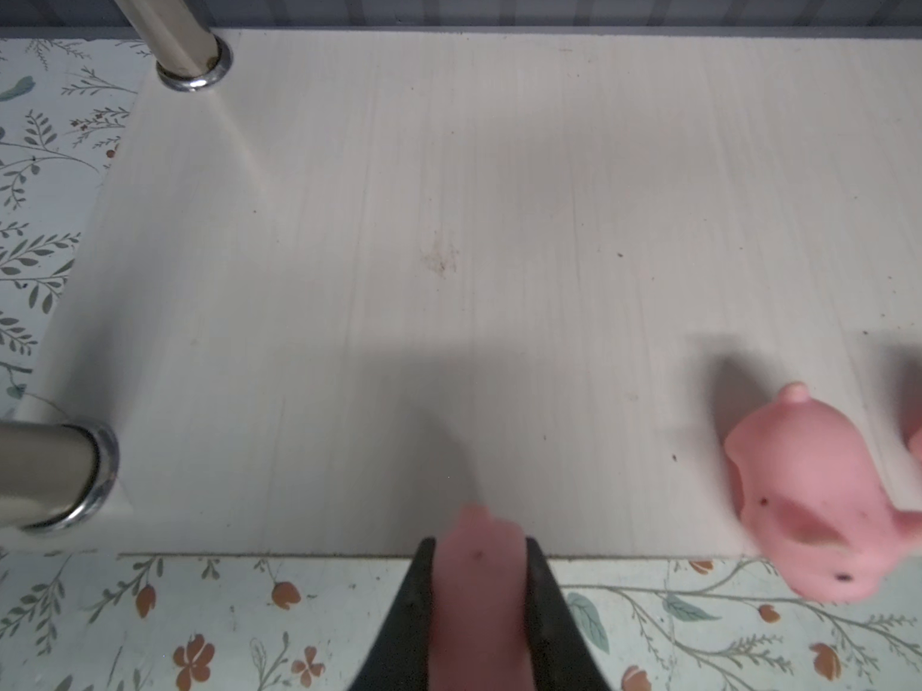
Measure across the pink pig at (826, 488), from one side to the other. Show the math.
Real size ≈ 3.5 cm
Opposite edges: (762, 550), (867, 450)
Apparent size = √((867 - 762)² + (550 - 450)²) = 145 px
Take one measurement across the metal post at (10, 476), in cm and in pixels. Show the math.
Real size ≈ 2.5 cm
Opposite edges: (10, 421), (10, 525)
Apparent size = 525 - 421 = 104 px
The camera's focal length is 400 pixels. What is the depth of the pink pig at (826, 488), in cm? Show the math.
Depth = focal length · real size / apparent size = 400 · 3.5 / 145 = 9.7 cm
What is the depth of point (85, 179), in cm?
23.3
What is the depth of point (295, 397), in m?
0.128
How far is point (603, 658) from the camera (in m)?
0.160
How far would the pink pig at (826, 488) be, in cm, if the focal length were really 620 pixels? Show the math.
Depth = focal length · real size / apparent size = 620 · 3.5 / 145 = 15.0 cm
